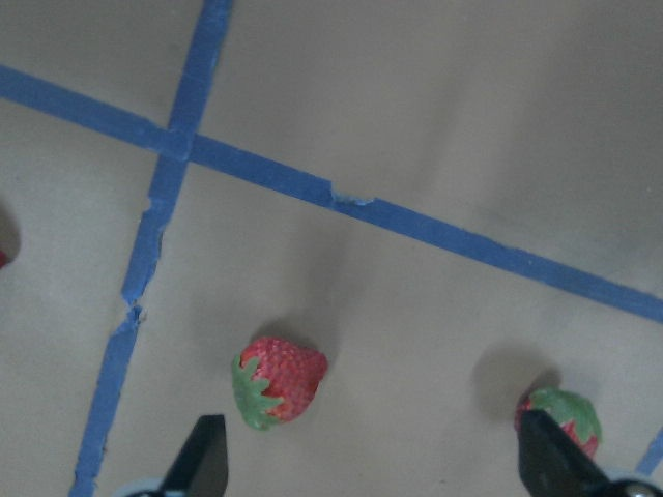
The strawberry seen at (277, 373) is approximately 30 mm in width.
